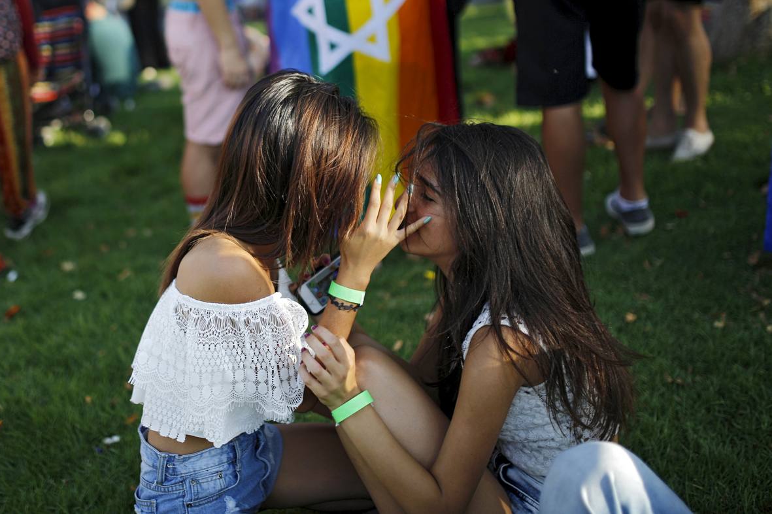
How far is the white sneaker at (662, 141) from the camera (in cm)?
439.5
